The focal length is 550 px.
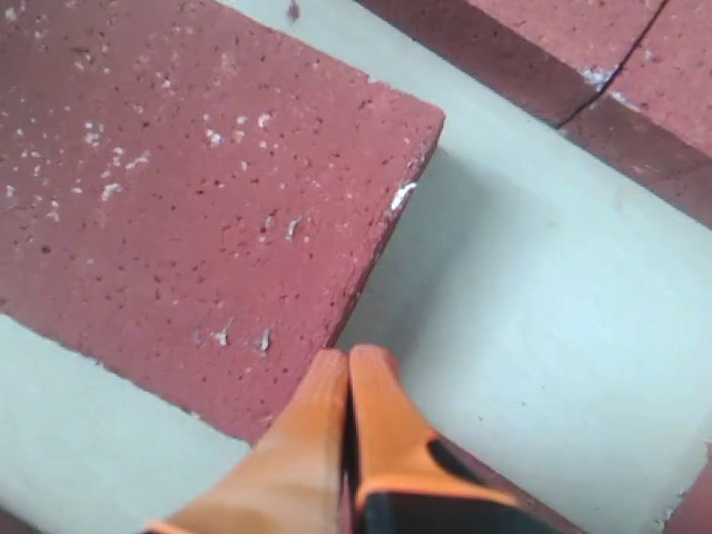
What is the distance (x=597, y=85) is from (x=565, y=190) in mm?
53

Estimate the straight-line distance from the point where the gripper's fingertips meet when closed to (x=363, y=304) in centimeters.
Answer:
9.2

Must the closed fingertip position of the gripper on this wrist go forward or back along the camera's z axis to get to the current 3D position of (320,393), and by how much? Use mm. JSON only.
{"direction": "back", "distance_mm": 26}

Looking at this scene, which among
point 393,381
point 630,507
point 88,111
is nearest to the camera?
point 393,381

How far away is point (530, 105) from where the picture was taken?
7.97 inches

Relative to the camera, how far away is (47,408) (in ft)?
0.721

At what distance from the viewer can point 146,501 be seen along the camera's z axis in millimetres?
217

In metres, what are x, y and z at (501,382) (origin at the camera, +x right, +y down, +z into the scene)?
(0.055, 0.052, 0.207)

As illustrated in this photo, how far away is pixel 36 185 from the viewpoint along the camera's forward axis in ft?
0.518

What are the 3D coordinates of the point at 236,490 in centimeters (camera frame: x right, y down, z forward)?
(-1.4, 3.0, 6.7)

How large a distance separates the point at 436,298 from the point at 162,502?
0.133 m

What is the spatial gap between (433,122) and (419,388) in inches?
4.12

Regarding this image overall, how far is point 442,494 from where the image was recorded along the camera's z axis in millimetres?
67

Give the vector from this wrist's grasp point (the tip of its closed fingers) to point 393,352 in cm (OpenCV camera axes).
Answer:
(1.5, 1.0, 9.1)

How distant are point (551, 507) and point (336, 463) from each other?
165 mm

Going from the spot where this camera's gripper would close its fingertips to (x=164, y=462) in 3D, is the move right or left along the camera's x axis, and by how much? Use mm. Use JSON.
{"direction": "left", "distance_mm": 74}

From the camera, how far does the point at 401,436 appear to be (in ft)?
0.268

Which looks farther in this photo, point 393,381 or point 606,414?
point 606,414

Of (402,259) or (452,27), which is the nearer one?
(452,27)

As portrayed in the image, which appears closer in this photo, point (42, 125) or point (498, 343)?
point (42, 125)

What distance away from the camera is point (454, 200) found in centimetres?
21.1

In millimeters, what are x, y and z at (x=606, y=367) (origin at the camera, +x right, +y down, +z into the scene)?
(93, 46, 205)

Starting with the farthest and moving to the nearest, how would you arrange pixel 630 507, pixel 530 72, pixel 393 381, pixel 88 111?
pixel 630 507 > pixel 530 72 > pixel 88 111 > pixel 393 381

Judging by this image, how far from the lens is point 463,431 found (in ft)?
0.682

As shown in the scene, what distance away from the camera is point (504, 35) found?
0.171 m

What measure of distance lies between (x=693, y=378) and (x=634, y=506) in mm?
52
